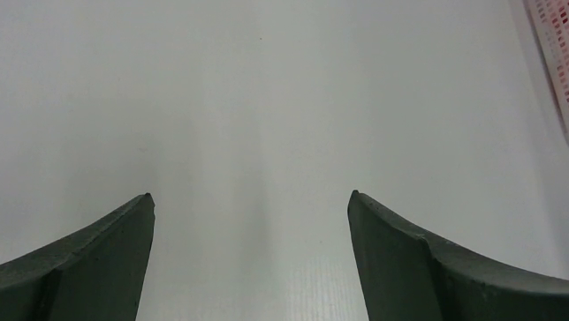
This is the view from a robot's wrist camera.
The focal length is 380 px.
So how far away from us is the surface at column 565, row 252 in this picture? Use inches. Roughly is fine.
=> 19 in.
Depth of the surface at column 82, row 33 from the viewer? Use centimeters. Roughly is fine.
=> 26 cm.
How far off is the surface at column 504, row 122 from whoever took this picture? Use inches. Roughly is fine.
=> 20 in.
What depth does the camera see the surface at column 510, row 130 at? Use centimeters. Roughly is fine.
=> 51 cm.
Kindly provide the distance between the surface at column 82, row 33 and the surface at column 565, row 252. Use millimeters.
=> 568 mm.
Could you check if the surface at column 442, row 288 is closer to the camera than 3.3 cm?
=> No.
